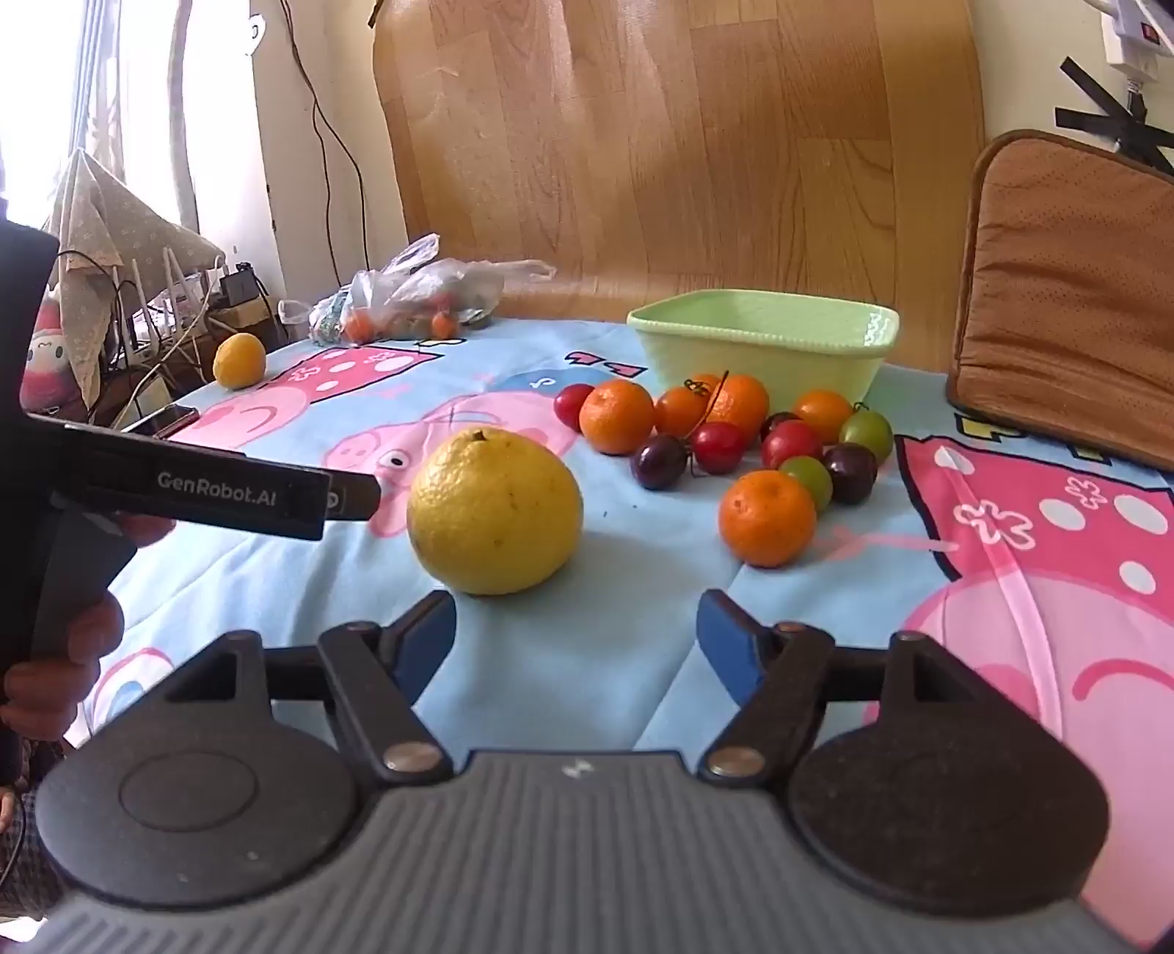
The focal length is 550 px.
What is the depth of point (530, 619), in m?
0.19
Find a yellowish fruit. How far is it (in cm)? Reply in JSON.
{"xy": [238, 365], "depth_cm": 50.8}
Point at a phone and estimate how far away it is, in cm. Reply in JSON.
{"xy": [169, 419], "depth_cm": 45.4}
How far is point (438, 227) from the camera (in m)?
0.72
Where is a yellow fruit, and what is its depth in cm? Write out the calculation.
Location: (495, 508)
Edges: (423, 466), (564, 562)
Span in pixels = √((564 - 423)² + (562 - 466)²) = 171 px
True span ≈ 6.1 cm
Depth = focal length · true span / span in pixels = 550 · 6.1 / 171 = 19.6 cm
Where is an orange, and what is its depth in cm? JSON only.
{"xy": [768, 511], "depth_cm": 18.8}
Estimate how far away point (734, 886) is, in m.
0.04
